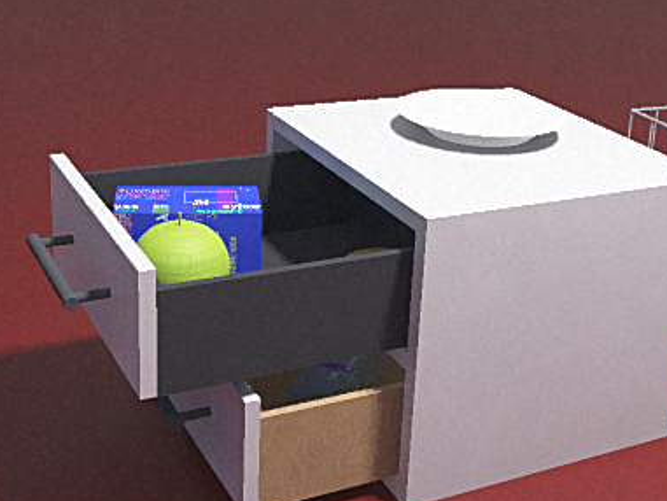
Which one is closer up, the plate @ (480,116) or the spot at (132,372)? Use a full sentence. Looking at the plate @ (480,116) and the spot at (132,372), what sits nearer the lens is the spot at (132,372).
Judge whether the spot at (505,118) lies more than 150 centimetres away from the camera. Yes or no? No
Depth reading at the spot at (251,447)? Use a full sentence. Looking through the camera, the spot at (251,447) is about 87.0 centimetres away.
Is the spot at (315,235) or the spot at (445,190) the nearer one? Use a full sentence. Depth-wise, of the spot at (315,235) and the spot at (445,190), the nearer is the spot at (445,190).
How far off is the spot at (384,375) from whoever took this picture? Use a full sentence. From where the picture was taken, the spot at (384,375) is about 109.6 centimetres away.
